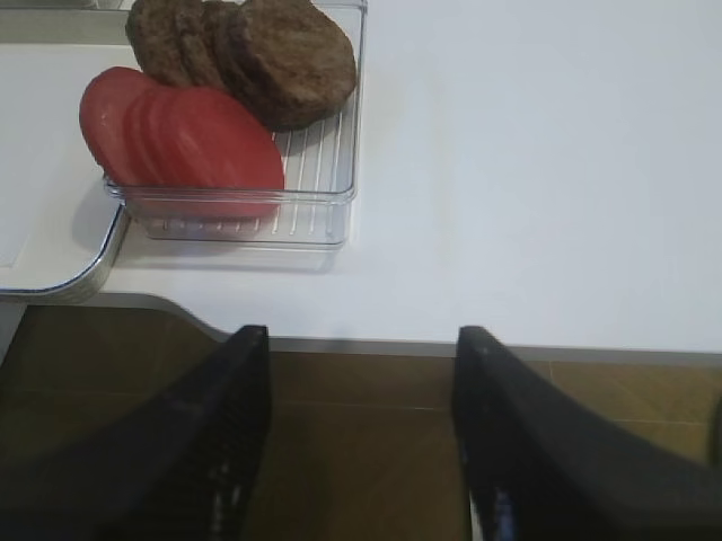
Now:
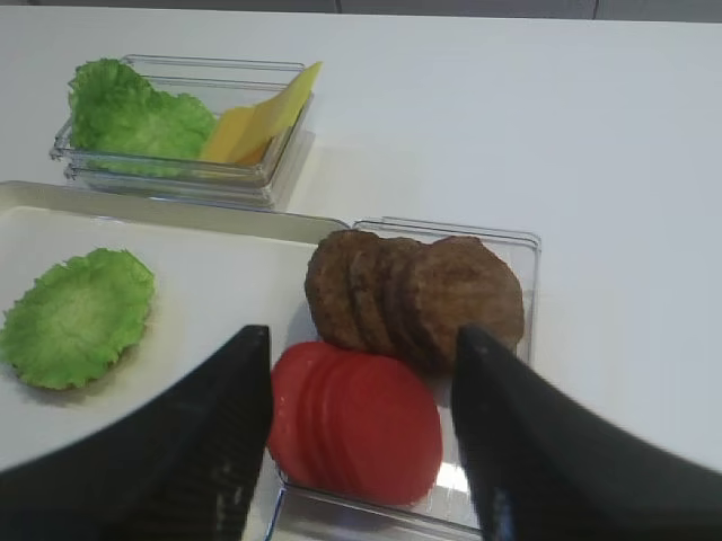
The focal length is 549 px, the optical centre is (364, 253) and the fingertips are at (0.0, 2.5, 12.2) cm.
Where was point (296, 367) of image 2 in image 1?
[117, 88]
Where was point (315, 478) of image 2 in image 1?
[149, 181]
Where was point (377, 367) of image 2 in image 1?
[210, 96]
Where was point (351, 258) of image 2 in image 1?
[177, 10]
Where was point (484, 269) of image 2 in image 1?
[314, 25]
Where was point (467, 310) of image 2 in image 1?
[299, 54]
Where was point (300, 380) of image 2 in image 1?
[125, 99]
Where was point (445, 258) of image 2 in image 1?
[274, 6]
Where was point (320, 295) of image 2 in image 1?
[143, 33]
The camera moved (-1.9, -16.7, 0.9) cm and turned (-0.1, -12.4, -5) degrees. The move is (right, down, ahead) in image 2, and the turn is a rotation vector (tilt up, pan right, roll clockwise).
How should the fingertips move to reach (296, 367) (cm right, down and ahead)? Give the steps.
Same point in image 1: (117, 88)
Lens distortion: small
Without the rotation = (117, 88) rotated by (0.1, 12.4, 5) degrees = (263, 83)
Parallax in y = 83 - 367 = -284 px
Pixels from centre = 83 - 253 = -170 px
Depth = (focal length · move down - pixels from centre · move ahead) / parallax = (549 · (-16.7) - (-170) · 0.9) / (-284) = (-9168.3 - (-153)) / (-284) = -9015.3 / (-284) = 31.7 cm
Right of the camera = (x - centre x) · depth / focal length = (296 - 364) · 31.7 / 549 = -3.9 cm
Down from the camera = (y - centre y) · depth / focal length = (367 - 253) · 31.7 / 549 = 6.6 cm
From the fingertips = (right, down, depth) - fingertips = (-3.9, 6.6, 31.7) - (0.0, 2.5, 12.2) = (-3.9, 4.1, 19.5) cm
Is that point where the fingertips would close? no
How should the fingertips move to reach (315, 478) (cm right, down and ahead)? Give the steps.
Same point in image 1: (149, 181)
Lens distortion: small
Without the rotation = (149, 181) rotated by (0.1, 12.4, 5) degrees = (284, 172)
Parallax in y = 172 - 478 = -306 px
Pixels from centre = 172 - 253 = -81 px
Depth = (focal length · move down - pixels from centre · move ahead) / parallax = (549 · (-16.7) - (-81) · 0.9) / (-306) = (-9168.3 - (-72.9)) / (-306) = -9095.4 / (-306) = 29.7 cm
Right of the camera = (x - centre x) · depth / focal length = (315 - 364) · 29.7 / 549 = -2.7 cm
Down from the camera = (y - centre y) · depth / focal length = (478 - 253) · 29.7 / 549 = 12.2 cm
From the fingertips = (right, down, depth) - fingertips = (-2.7, 12.2, 29.7) - (0.0, 2.5, 12.2) = (-2.7, 9.7, 17.5) cm
Is that point where the fingertips would close? no
